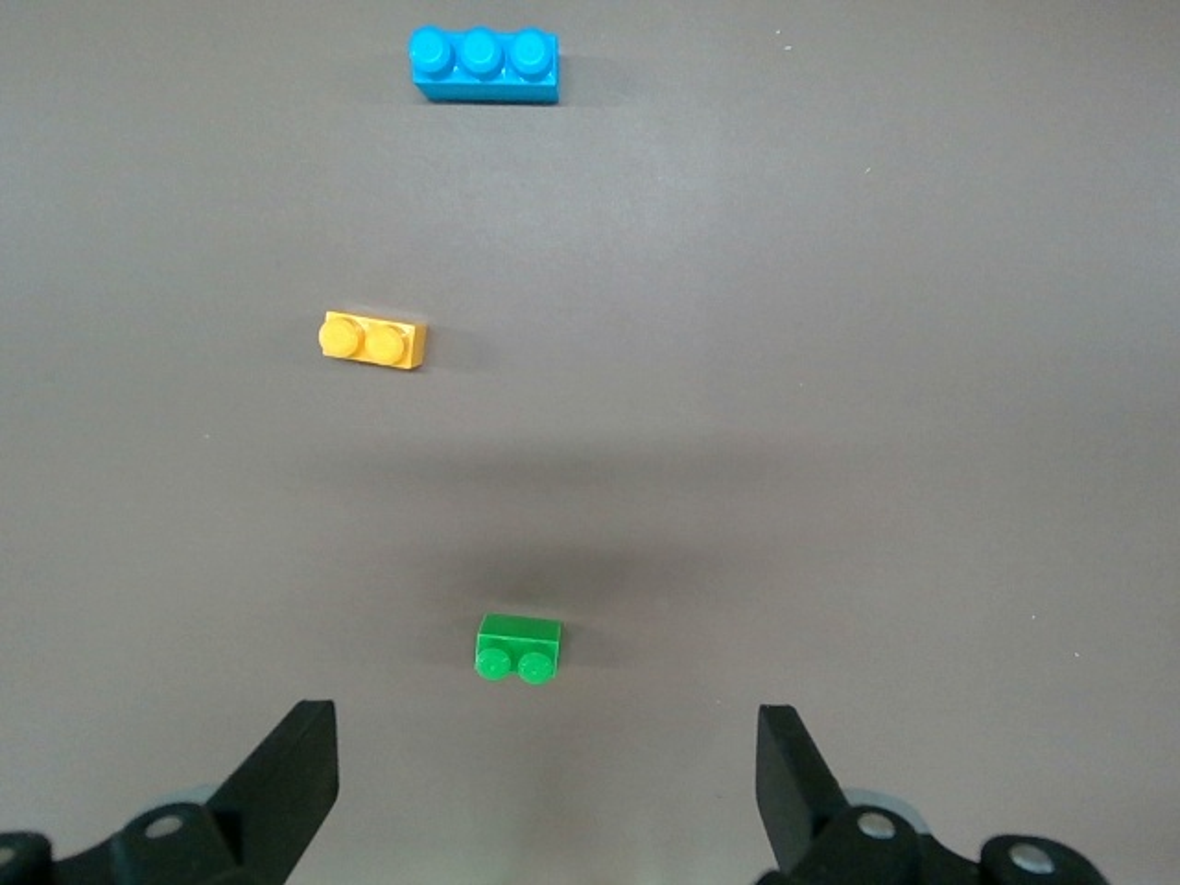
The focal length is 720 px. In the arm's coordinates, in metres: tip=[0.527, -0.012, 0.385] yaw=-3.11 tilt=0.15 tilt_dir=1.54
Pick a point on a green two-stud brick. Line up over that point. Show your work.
Green two-stud brick: at (519, 649)
Where the gripper would land: (586, 411)
Offset right in the picture ≈ -0.055 m
Offset up in the picture ≈ -0.178 m
Picture right, in the arm's axes = (cos(yaw), sin(yaw)) = (cos(-3.11), sin(-3.11)) = (-1.000, -0.032)
Picture up, in the arm's axes = (-sin(yaw), cos(yaw)) = (0.032, -1.000)
Move = offset right * picture right + offset up * picture up = -0.055 * (-1.000, -0.032) + (-0.178) * (0.032, -1.000) = (0.049, 0.180) m
Target = tip + move = (0.527, -0.012) + (0.049, 0.180) = (0.576, 0.168) m
Length of the move = sqrt(0.049^2 + 0.180^2) = 0.187 m
Lined up before the move (within 0.02 m)? 0.187 >= 0.02, so no
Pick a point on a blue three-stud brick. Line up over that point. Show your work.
Blue three-stud brick: at (482, 63)
Where the gripper would land: (586, 411)
Offset right in the picture ≈ -0.060 m
Offset up in the picture ≈ 0.235 m
Picture right, in the arm's axes = (cos(yaw), sin(yaw)) = (cos(-3.11), sin(-3.11)) = (-1.000, -0.032)
Picture up, in the arm's axes = (-sin(yaw), cos(yaw)) = (0.032, -1.000)
Move = offset right * picture right + offset up * picture up = -0.060 * (-1.000, -0.032) + 0.235 * (0.032, -1.000) = (0.068, -0.233) m
Target = tip + move = (0.527, -0.012) + (0.068, -0.233) = (0.595, -0.245) m
Length of the move = sqrt(0.068^2 + (-0.233)^2) = 0.243 m
Lined up before the move (within 0.02 m)? 0.243 >= 0.02, so no
